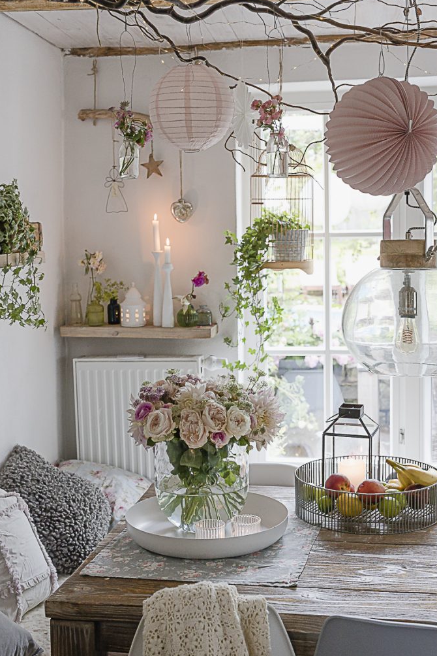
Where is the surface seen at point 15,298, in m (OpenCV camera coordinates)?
(-0.67, -0.10, 2.49)

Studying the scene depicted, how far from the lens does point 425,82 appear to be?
3.44m

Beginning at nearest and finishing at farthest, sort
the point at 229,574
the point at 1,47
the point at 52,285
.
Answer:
the point at 229,574 < the point at 1,47 < the point at 52,285

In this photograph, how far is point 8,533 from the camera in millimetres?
2415

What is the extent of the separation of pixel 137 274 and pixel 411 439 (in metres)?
1.55

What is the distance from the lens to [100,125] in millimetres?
3522

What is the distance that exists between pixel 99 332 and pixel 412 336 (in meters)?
2.11

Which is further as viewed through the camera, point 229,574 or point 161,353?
point 161,353

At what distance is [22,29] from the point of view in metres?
3.04

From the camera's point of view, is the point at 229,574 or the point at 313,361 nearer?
the point at 229,574

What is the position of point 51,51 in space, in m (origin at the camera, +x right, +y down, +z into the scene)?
(-0.75, -1.24, 3.37)

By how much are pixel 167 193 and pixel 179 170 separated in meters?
0.12

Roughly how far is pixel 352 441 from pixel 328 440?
12 centimetres

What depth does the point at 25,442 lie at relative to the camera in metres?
3.14

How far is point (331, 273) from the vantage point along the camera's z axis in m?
3.68

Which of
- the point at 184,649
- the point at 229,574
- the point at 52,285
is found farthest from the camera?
the point at 52,285

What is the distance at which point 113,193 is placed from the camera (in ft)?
11.5

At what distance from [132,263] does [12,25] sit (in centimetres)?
115

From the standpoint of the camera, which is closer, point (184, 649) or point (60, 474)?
point (184, 649)

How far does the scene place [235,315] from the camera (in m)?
3.54

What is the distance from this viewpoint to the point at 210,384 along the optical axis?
189cm

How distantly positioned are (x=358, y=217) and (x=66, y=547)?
6.69ft

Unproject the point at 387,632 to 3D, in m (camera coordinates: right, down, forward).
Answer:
(0.30, 0.55, 1.35)
